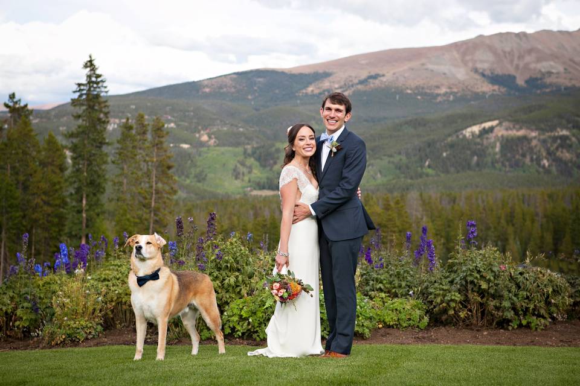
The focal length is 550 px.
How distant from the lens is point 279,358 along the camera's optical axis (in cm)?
687

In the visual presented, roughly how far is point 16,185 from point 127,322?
48.9 meters

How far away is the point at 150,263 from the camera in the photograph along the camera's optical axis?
22.9 ft

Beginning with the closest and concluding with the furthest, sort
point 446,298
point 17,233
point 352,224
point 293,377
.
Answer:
1. point 293,377
2. point 352,224
3. point 446,298
4. point 17,233

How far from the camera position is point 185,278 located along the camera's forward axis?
7578 millimetres

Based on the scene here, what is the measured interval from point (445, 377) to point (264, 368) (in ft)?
6.43

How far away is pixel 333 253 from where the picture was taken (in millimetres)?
6711

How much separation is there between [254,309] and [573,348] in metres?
4.87

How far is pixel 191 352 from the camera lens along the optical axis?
7.96 m

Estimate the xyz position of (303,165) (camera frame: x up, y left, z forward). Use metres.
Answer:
(0.35, -0.17, 7.07)

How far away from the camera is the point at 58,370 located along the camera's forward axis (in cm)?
649

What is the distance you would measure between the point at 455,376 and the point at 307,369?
5.21ft

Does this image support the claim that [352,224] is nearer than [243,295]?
Yes

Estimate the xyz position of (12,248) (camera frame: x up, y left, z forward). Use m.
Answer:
(-4.96, 24.60, 48.84)

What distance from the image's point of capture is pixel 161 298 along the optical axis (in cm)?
704

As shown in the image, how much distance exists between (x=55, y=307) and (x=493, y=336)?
24.6 feet

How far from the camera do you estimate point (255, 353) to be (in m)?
7.21

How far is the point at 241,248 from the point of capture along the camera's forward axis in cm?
980

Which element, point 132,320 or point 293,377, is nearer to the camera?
point 293,377

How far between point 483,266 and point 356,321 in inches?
103

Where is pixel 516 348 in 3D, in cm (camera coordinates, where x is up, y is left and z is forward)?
(-226, -327, 795)

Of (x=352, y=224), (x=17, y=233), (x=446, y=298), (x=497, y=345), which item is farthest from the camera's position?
(x=17, y=233)

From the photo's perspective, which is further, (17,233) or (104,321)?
(17,233)
